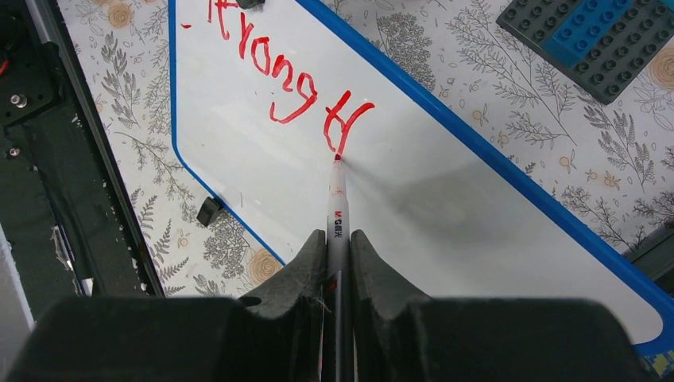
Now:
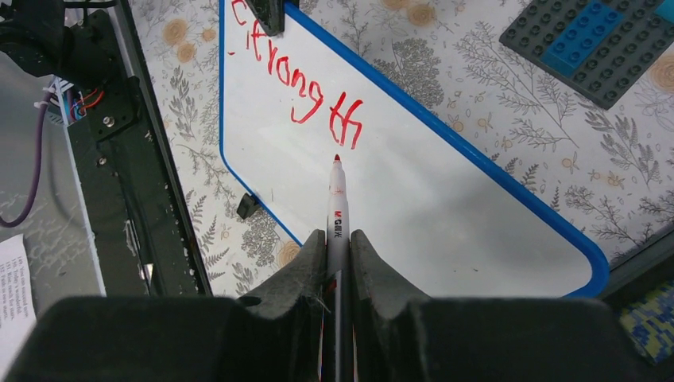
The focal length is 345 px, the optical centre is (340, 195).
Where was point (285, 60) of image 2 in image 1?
[265, 42]
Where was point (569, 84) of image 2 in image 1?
[568, 75]
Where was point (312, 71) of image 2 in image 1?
[303, 59]
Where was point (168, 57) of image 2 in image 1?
[95, 20]
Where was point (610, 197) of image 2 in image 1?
[606, 199]
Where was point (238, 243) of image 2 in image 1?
[199, 252]
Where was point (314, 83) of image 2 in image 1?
[305, 76]
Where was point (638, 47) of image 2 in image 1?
[641, 37]
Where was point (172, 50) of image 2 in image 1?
[100, 11]
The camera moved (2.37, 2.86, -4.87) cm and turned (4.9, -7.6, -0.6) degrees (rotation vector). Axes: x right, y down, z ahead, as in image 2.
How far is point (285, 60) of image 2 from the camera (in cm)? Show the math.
In image 1: (265, 42)
Lens distortion: small
Corrected for the turn = (265, 42) rotated by (-4.9, 7.6, 0.6) degrees = (315, 78)
Shift in x = 315 - 285 = 30 px
Pixels from centre = 315 - 340 = -25 px
Depth = (focal length * move right - pixels from centre * move ahead) / shift = (345 * 2.37 - (-25) * (-4.87)) / 30 = (817.65 - 121.75) / 30 = 695.9 / 30 = 23.2 cm
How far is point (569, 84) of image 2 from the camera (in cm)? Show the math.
In image 1: (568, 75)
Lens distortion: small
Corrected for the turn = (568, 75) rotated by (-4.9, 7.6, 0.6) degrees = (634, 99)
Shift in x = 634 - 569 = 65 px
Pixels from centre = 634 - 340 = 294 px
Depth = (focal length * move right - pixels from centre * move ahead) / shift = (345 * 2.37 - 294 * (-4.87)) / 65 = (817.65 - (-1431.78)) / 65 = 2249.43 / 65 = 34.6 cm
